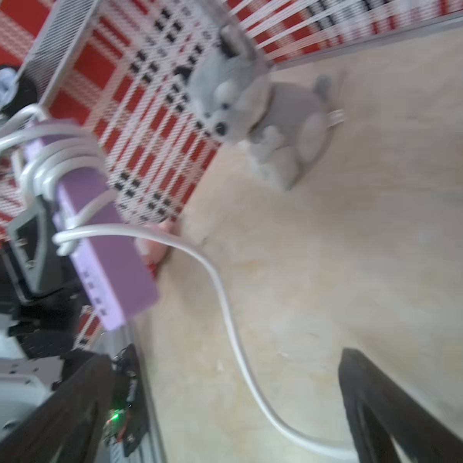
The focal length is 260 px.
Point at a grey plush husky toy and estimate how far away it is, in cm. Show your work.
Location: (255, 113)
Endpoints: (210, 53), (321, 152)
Apparent size = sqrt((321 - 210)**2 + (152 - 53)**2) = 149 px
Physical size ~ 21.8 cm
Depth = focal length * physical size / apparent size = 260 * 21.8 / 149 = 38.0 cm
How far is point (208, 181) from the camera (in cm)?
69.6
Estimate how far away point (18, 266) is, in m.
0.246
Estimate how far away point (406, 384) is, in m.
0.231
